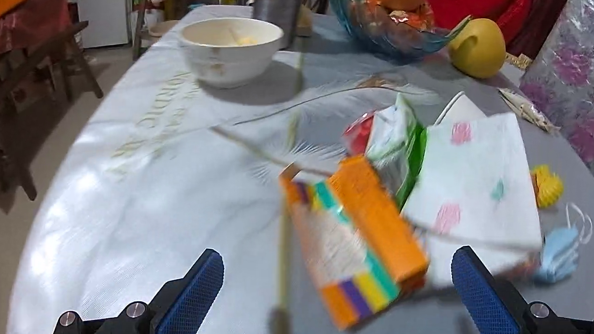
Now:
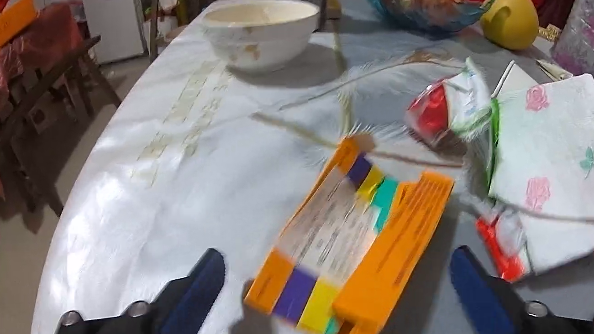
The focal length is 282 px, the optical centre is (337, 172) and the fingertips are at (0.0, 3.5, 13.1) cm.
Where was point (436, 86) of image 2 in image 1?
[369, 116]
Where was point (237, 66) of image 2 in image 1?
[205, 80]
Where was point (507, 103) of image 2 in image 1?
[433, 135]
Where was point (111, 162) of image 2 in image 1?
[89, 157]
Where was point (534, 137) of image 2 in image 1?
[453, 167]
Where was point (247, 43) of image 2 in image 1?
[214, 62]
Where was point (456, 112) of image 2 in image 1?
[374, 141]
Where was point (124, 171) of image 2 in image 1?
[100, 166]
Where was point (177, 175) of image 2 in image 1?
[144, 175]
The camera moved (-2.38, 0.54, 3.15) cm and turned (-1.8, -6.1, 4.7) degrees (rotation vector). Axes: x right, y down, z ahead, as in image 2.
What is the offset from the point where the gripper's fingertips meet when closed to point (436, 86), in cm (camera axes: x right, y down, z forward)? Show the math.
Same point in image 1: (369, 116)
Lens distortion: too large to triangulate
Depth ≈ 18.1 cm
Right of the camera ≈ 6.8 cm
Down from the camera ≈ -6.0 cm
From the fingertips = (right, down, depth) - fingertips = (6.8, -6.0, 18.1) - (0.0, 3.5, 13.1) = (6.8, -9.5, 5.0) cm
Would the fingertips close on that exact spot? no
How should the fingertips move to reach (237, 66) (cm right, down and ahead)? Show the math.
Same point in image 1: (205, 80)
Lens distortion: significant, but it mostly cancels in the depth
Corrected for the turn = (205, 80) rotated by (1.8, 6.1, -4.7) degrees = (232, 84)
Disparity in y = 84 - 66 = 18 px
Pixels from centre = 84 - 172 = -88 px
Depth = (focal length · move down - pixels from centre · move ahead) / disparity = (282 · 0.54 - (-88) · 3.15) / 18 = (152.28 - (-277.2)) / 18 = 429.48 / 18 = 23.9 cm
Right of the camera ≈ -9.4 cm
Down from the camera ≈ -9.9 cm
From the fingertips = (right, down, depth) - fingertips = (-9.4, -9.9, 23.9) - (0.0, 3.5, 13.1) = (-9.4, -13.4, 10.8) cm
Would the fingertips close on that exact spot? no
